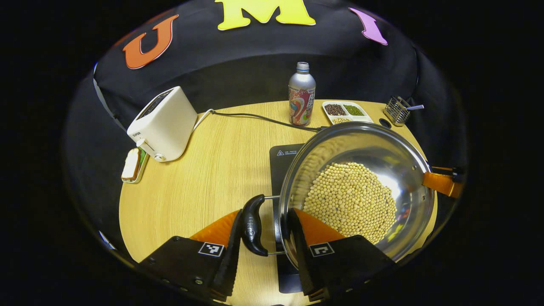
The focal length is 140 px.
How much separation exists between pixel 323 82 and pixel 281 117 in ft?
0.940

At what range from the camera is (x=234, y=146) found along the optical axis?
0.270m

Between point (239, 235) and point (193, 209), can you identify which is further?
point (193, 209)

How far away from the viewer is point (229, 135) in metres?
0.291

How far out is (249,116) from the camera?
1.064ft

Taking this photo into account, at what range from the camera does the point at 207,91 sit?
39.9 cm

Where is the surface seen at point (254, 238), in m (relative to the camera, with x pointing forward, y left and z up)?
(0.106, 0.015, -0.090)

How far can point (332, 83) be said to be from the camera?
0.415m

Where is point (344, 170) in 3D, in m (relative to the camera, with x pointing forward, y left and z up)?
(0.191, -0.115, -0.027)

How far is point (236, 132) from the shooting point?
0.967 feet

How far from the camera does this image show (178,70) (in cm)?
30.4

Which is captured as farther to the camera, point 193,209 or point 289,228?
point 193,209

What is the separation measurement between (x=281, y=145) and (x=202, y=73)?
39.5 cm

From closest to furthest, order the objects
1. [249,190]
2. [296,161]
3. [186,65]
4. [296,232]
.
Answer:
[296,232]
[296,161]
[249,190]
[186,65]

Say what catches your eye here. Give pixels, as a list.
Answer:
- induction cooktop (282,158)

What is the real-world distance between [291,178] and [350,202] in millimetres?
111

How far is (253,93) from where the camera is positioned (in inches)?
16.99

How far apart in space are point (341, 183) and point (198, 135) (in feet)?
1.074
